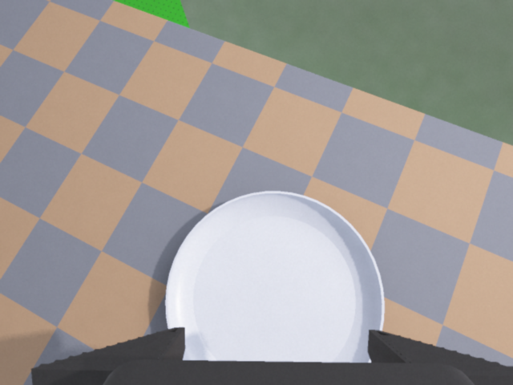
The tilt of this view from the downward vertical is 17°.
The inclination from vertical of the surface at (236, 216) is 66°.
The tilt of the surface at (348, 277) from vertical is 88°.
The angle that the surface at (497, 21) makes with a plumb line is 0°.
